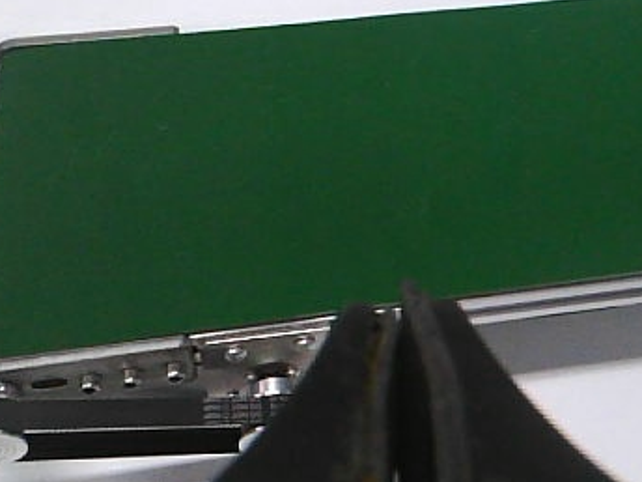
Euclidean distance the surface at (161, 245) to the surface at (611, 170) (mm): 179
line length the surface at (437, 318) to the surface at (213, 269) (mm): 237
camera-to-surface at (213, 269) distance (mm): 343
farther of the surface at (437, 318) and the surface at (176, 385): surface at (176, 385)
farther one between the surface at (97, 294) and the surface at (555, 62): surface at (555, 62)
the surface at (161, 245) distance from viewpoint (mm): 349
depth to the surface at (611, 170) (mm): 362
